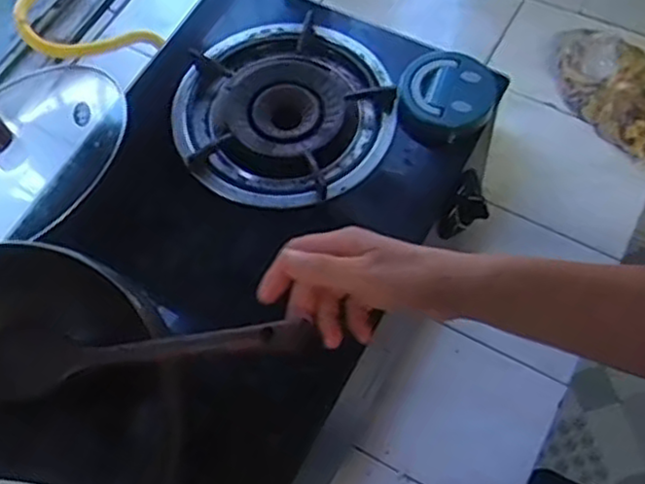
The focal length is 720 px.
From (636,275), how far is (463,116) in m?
0.308

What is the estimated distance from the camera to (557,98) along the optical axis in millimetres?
812

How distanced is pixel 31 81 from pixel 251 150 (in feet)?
0.996

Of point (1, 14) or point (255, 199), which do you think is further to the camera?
point (1, 14)

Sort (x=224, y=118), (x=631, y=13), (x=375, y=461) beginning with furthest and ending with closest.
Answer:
(x=631, y=13)
(x=224, y=118)
(x=375, y=461)

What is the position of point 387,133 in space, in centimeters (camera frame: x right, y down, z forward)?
(6.5, -10.8, 71.8)

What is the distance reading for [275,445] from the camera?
58.1cm

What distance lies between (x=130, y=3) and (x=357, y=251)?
61.5cm

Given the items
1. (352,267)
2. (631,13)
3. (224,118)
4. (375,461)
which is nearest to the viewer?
(352,267)

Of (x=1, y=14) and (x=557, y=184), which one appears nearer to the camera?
(x=557, y=184)

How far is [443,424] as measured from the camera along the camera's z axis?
0.668 metres

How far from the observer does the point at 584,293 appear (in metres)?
0.429

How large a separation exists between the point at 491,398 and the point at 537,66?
15.60 inches

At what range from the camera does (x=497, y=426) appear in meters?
0.664

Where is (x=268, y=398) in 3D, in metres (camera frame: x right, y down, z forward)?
(-0.045, 0.129, 0.583)

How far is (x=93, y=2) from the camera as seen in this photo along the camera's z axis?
88.8 cm

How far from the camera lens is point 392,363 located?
679 millimetres

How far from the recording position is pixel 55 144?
81.5cm

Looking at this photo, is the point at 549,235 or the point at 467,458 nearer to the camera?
the point at 467,458

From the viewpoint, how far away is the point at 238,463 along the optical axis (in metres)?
0.580

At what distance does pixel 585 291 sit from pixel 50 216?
1.583 ft

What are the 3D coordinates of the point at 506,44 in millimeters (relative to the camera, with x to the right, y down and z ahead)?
(214, -231, 842)

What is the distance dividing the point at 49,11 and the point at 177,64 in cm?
23.7
